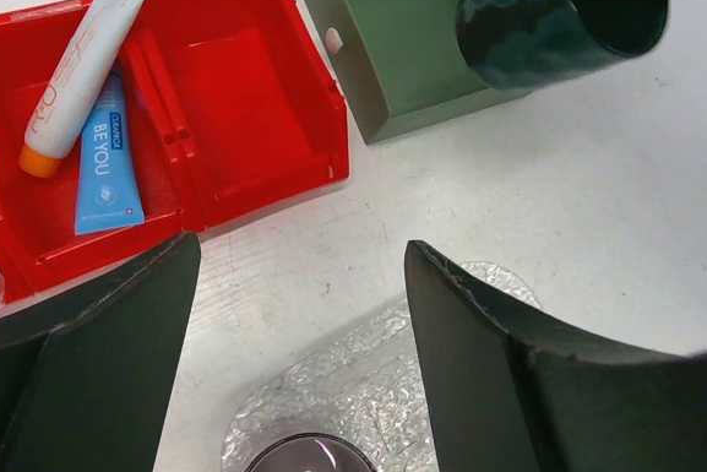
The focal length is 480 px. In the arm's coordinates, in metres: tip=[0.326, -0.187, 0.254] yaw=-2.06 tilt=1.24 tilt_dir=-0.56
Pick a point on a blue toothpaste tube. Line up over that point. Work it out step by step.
Blue toothpaste tube: pixel (107, 200)
Spot straight below the gripper: (246, 317)
Offset right in the picture ≈ -0.103 m
Offset up in the picture ≈ 0.070 m
Picture right, in the arm's axes = (cos(yaw), sin(yaw)) = (cos(-2.06), sin(-2.06)) = (-0.470, -0.883)
Picture up, in the arm's axes = (-sin(yaw), cos(yaw)) = (0.883, -0.470)
Move = offset right · picture right + offset up · picture up = -0.103 · (-0.470, -0.883) + 0.070 · (0.883, -0.470) = (0.110, 0.058) m
Goal = tip + move = (0.326, -0.187) + (0.110, 0.058) = (0.436, -0.129) m
Length of the move = √(0.110² + 0.058²) = 0.124 m
Lined up already (within 0.02 m)? 0.124 ≥ 0.02, so no
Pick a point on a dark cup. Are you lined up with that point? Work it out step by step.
Dark cup: pixel (537, 25)
Spot straight below the gripper: (246, 317)
Offset right in the picture ≈ 0.130 m
Offset up in the picture ≈ 0.135 m
Picture right, in the arm's axes = (cos(yaw), sin(yaw)) = (cos(-2.06), sin(-2.06)) = (-0.470, -0.883)
Picture up, in the arm's axes = (-sin(yaw), cos(yaw)) = (0.883, -0.470)
Move = offset right · picture right + offset up · picture up = 0.130 · (-0.470, -0.883) + 0.135 · (0.883, -0.470) = (0.058, -0.178) m
Goal = tip + move = (0.326, -0.187) + (0.058, -0.178) = (0.384, -0.365) m
Length of the move = √(0.058² + (-0.178)²) = 0.187 m
Lined up (within 0.02 m)? 0.187 ≥ 0.02, so no
